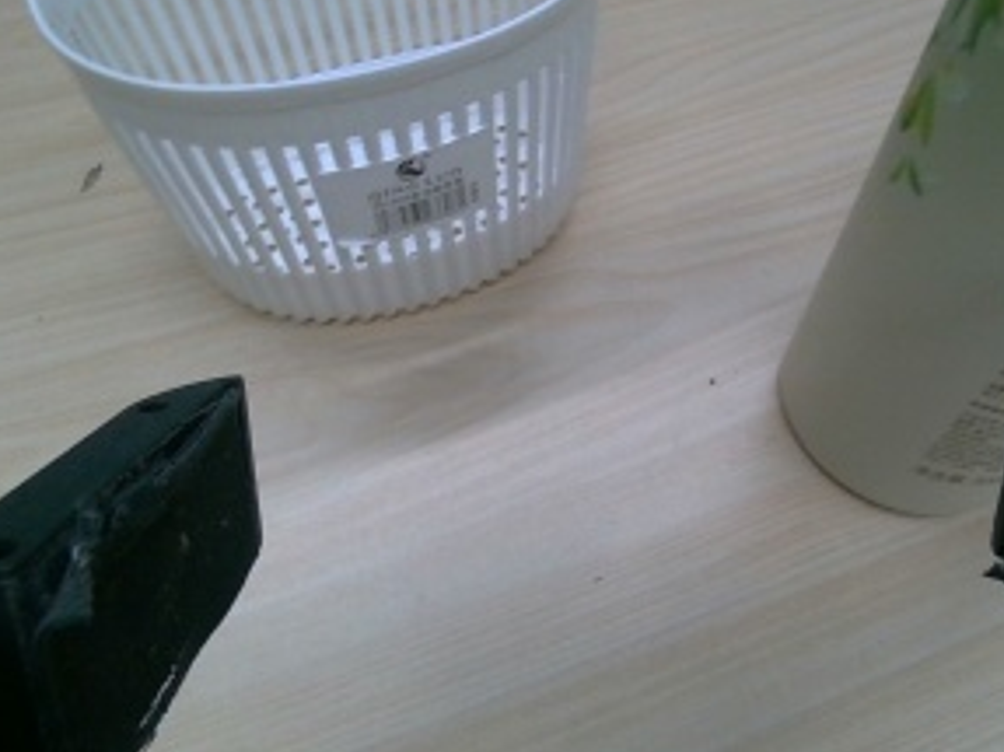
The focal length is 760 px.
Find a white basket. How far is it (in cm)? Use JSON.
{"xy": [337, 85], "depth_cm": 17.7}
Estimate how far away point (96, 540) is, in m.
0.06
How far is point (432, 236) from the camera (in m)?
0.23
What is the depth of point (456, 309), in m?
0.27
